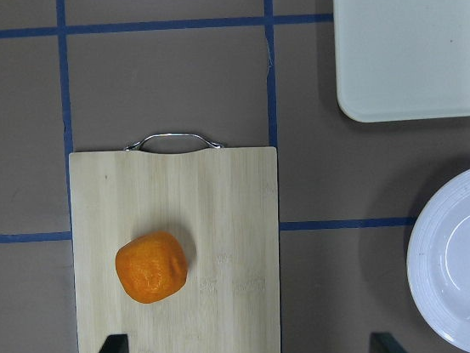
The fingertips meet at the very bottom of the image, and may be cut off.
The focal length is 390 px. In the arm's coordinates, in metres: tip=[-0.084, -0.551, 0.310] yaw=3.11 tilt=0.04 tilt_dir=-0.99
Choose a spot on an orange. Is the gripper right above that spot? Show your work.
Orange: at (150, 263)
Going straight down, the gripper lands at: (232, 235)
Gap right in the picture ≈ -0.083 m
Gap up in the picture ≈ -0.020 m
Picture right, in the arm's axes = (cos(yaw), sin(yaw)) = (cos(3.11), sin(3.11)) = (-1.000, 0.032)
Picture up, in the arm's axes = (-sin(yaw), cos(yaw)) = (-0.032, -1.000)
Move = gap right * picture right + gap up * picture up = -0.083 * (-1.000, 0.032) + (-0.020) * (-0.032, -1.000) = (0.084, 0.017) m
Goal = tip + move = (-0.084, -0.551) + (0.084, 0.017) = (0.000, -0.534) m
Length of the move = sqrt(0.084^2 + 0.017^2) = 0.086 m
Lined up (within 0.02 m)? 0.086 >= 0.02, so no
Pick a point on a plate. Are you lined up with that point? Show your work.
Plate: at (445, 253)
Going straight down, the gripper lands at: (232, 235)
Gap right in the picture ≈ 0.245 m
Gap up in the picture ≈ -0.022 m
Picture right, in the arm's axes = (cos(yaw), sin(yaw)) = (cos(3.11), sin(3.11)) = (-1.000, 0.032)
Picture up, in the arm's axes = (-sin(yaw), cos(yaw)) = (-0.032, -1.000)
Move = gap right * picture right + gap up * picture up = 0.245 * (-1.000, 0.032) + (-0.022) * (-0.032, -1.000) = (-0.244, 0.030) m
Goal = tip + move = (-0.084, -0.551) + (-0.244, 0.030) = (-0.328, -0.521) m
Length of the move = sqrt((-0.244)^2 + 0.030^2) = 0.246 m
Lined up (within 0.02 m)? 0.246 >= 0.02, so no
